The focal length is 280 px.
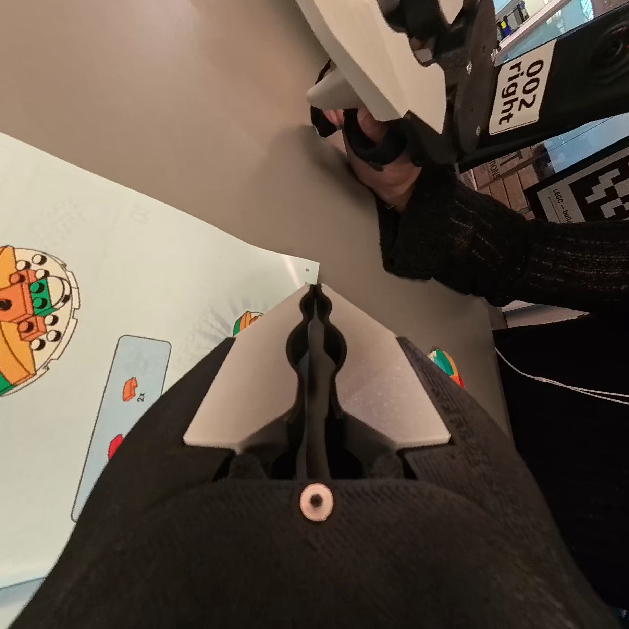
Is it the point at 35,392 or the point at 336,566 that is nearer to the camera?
the point at 336,566

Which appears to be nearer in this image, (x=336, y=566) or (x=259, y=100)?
(x=336, y=566)

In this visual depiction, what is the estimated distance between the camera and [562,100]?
0.148 m

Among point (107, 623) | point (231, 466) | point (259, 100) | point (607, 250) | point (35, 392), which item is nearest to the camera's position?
point (107, 623)

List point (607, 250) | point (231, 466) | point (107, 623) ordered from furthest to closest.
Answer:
1. point (607, 250)
2. point (231, 466)
3. point (107, 623)

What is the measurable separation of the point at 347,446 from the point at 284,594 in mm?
38

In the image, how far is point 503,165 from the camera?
162.27 inches

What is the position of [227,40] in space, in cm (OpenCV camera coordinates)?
(-5.7, -18.0, 18.3)

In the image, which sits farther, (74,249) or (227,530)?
(74,249)

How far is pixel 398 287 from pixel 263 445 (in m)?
0.210

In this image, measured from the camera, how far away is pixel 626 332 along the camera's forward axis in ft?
0.952

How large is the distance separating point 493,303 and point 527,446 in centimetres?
18.0

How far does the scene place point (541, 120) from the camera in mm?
157

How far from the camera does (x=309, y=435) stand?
0.461ft

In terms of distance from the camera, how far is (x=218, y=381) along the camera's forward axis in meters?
0.080

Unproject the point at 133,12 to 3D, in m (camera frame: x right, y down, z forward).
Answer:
(-0.091, -0.152, 0.141)

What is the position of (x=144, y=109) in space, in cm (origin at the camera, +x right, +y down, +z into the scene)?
(-7.9, -9.6, 13.1)

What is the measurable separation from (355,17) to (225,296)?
0.114m

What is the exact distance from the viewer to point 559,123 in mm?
152

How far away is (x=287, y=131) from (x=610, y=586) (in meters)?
0.483

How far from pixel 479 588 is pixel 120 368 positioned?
10.9cm

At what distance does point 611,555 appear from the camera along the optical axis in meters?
0.247

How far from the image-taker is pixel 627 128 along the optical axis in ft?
10.288
